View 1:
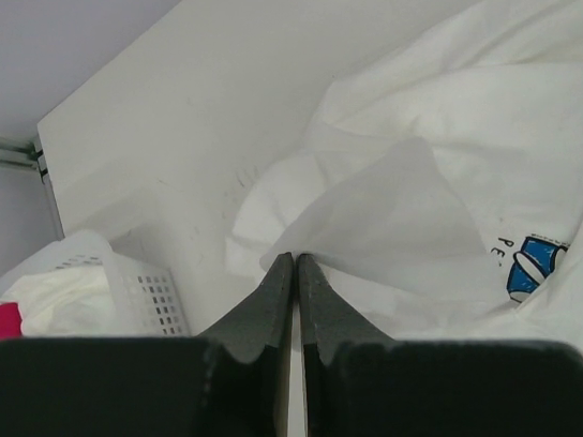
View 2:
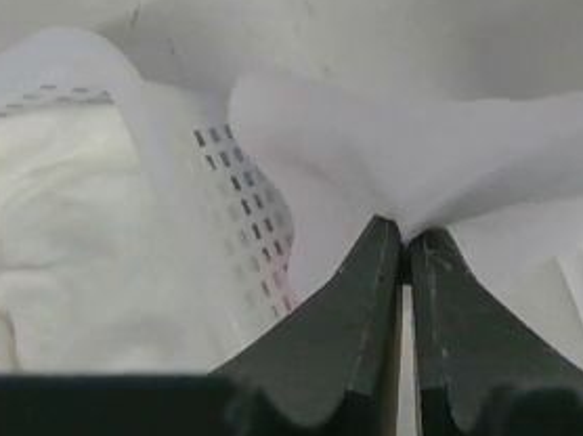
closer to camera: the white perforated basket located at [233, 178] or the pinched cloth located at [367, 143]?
the pinched cloth
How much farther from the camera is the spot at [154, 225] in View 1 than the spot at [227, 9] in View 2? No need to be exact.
4 inches
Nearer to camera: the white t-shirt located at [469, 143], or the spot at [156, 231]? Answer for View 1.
the white t-shirt located at [469, 143]
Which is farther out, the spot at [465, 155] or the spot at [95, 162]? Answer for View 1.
the spot at [95, 162]
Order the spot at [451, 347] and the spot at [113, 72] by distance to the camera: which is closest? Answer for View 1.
the spot at [451, 347]
